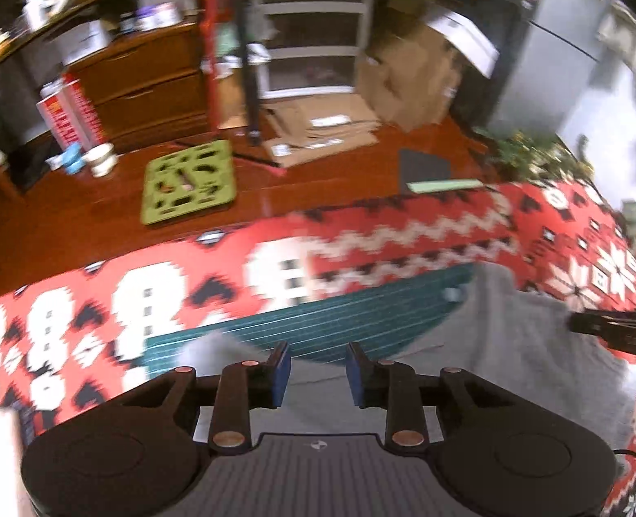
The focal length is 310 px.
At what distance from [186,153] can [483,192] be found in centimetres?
96.8

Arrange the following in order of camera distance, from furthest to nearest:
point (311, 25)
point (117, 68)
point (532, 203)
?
point (311, 25)
point (117, 68)
point (532, 203)

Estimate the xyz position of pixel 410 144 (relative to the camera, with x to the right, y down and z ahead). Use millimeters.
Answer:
(361, -455, 1104)

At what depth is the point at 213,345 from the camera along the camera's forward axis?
0.198 meters

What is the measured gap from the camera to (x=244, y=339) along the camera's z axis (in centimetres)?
22.3

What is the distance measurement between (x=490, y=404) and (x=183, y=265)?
254 mm

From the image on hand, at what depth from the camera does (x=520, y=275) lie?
26.1 centimetres

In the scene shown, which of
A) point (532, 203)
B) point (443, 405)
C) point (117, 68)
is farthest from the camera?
point (117, 68)

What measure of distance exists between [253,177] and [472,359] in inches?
35.72

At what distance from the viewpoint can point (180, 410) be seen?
0.069m

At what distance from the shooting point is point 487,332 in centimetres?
21.6

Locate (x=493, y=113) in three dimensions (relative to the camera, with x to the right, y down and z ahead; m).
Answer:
(0.725, -0.622, 1.013)

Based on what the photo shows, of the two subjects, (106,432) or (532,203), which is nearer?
(106,432)

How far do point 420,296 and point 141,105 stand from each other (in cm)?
118.8

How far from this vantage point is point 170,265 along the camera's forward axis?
25.4cm

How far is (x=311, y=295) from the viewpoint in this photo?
0.809 ft

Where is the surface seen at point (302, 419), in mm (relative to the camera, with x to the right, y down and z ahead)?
(-11, 108, 185)

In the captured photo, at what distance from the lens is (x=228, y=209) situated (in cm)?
90.7

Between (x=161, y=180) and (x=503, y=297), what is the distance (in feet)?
3.282

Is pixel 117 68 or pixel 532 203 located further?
pixel 117 68

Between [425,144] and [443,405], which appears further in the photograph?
[425,144]

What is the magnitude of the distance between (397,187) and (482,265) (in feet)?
2.590

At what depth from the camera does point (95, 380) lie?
0.641ft
